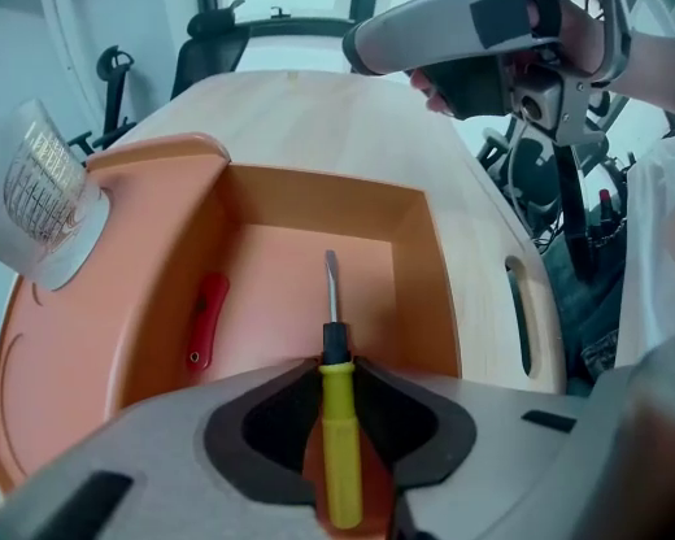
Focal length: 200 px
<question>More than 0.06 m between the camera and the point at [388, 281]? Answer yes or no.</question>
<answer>Yes.</answer>
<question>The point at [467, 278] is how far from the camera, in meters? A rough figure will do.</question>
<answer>0.16 m.</answer>
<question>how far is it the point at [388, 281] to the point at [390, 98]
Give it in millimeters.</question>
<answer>482 mm.</answer>
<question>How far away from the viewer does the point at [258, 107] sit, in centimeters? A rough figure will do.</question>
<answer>28 cm.</answer>
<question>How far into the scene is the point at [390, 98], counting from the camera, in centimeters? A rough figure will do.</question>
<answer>37 cm.</answer>
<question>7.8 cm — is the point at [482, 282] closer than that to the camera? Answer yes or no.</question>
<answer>No.</answer>
